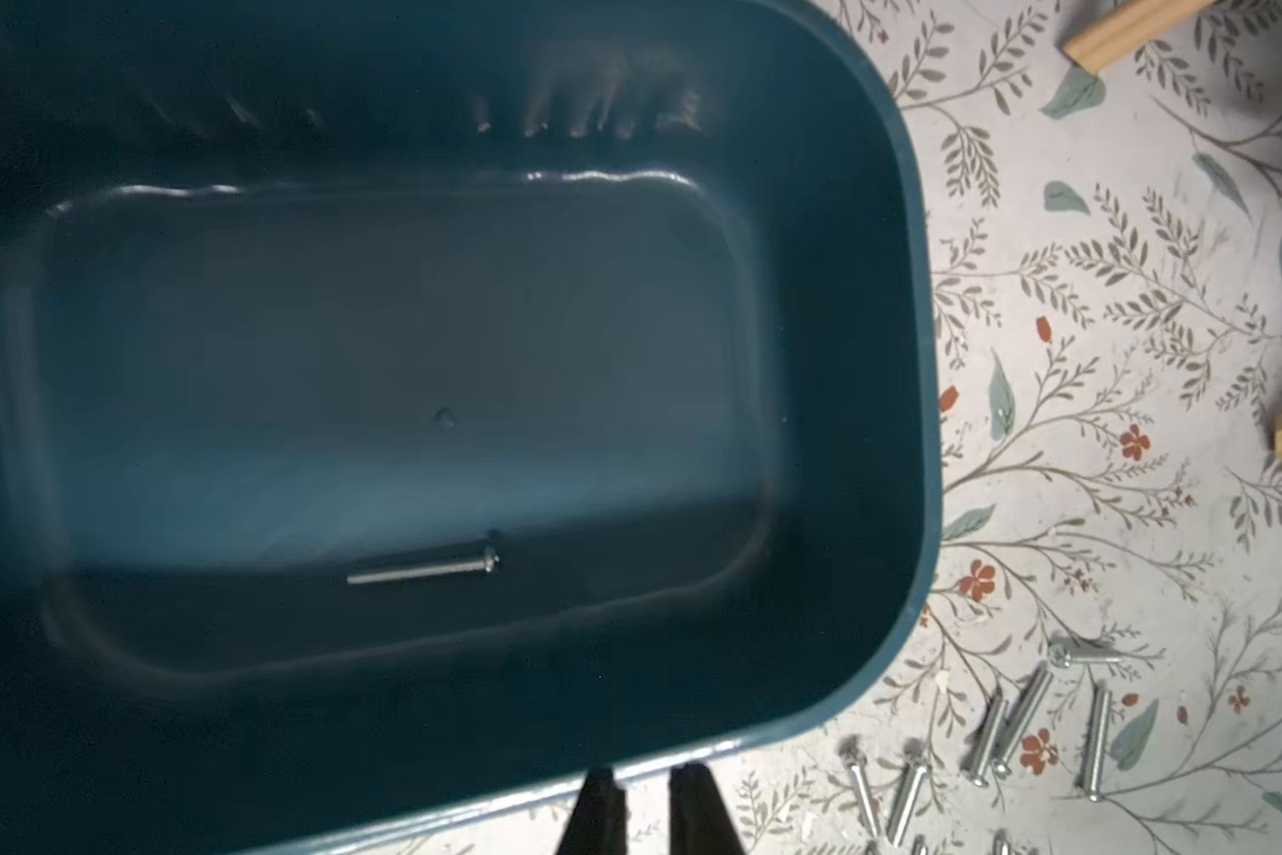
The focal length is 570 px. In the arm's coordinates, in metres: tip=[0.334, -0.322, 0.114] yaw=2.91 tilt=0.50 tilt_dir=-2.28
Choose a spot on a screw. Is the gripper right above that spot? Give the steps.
Screw: at (1104, 695)
Spot straight below the gripper: (570, 632)
Offset right in the image ~ 0.212 m
Offset up in the image ~ -0.038 m
Image right, in the arm's axes = (cos(yaw), sin(yaw)) = (cos(2.91), sin(2.91)) = (-0.973, 0.230)
Image up, in the arm's axes = (-sin(yaw), cos(yaw)) = (-0.230, -0.973)
Move = offset right * image right + offset up * image up = 0.212 * (-0.973, 0.230) + (-0.038) * (-0.230, -0.973) = (-0.198, 0.086) m
Target = tip + move = (0.334, -0.322) + (-0.198, 0.086) = (0.136, -0.236) m
Distance to move = sqrt((-0.198)**2 + 0.086**2) = 0.216 m
Lined up (within 0.02 m)? 0.216 >= 0.02, so no
